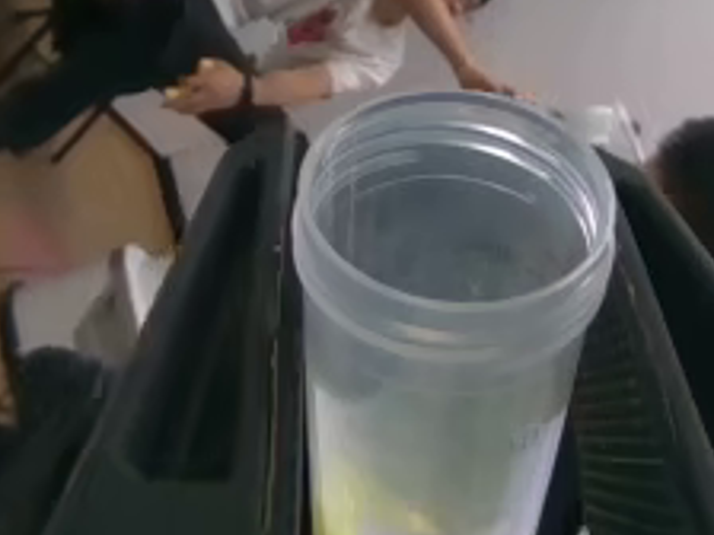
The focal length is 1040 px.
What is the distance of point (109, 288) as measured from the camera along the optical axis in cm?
203.5

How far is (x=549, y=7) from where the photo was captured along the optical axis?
11.836ft

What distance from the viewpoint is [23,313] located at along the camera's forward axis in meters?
2.050

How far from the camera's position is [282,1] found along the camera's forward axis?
232.0cm

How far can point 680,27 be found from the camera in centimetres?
358.1

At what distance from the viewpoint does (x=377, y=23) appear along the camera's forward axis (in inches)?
93.64

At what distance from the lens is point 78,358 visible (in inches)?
77.46

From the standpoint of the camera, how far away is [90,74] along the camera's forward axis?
79.95 inches
